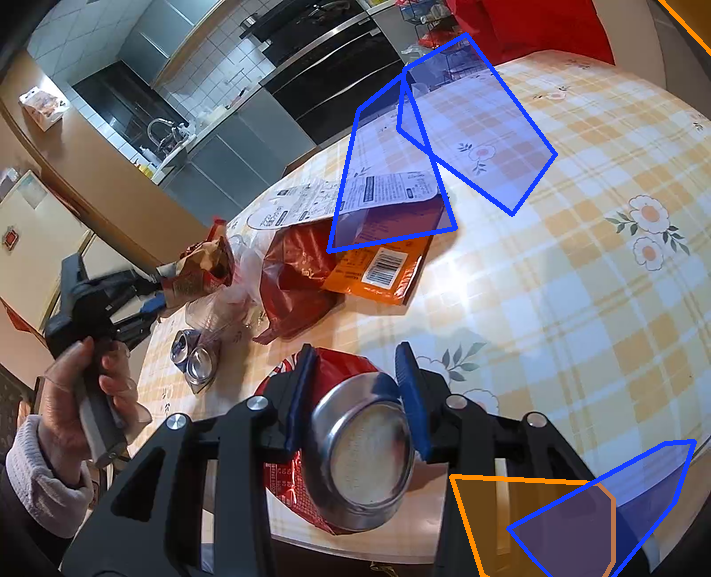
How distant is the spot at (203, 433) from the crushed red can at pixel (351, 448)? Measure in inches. approx. 2.0 inches
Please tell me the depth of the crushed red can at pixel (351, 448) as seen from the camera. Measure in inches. approx. 3.3 inches
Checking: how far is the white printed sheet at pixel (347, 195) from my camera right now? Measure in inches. approx. 9.2 inches
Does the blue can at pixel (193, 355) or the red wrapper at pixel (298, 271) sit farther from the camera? the blue can
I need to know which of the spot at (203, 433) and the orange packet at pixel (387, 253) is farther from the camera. the orange packet at pixel (387, 253)
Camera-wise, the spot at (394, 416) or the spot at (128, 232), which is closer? the spot at (394, 416)
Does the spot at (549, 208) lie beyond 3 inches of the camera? yes
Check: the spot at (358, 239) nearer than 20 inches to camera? yes
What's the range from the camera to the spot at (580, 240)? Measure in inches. approx. 5.4 inches
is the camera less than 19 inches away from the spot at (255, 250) yes
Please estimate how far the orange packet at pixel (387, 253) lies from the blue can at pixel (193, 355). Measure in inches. approx. 10.9 inches
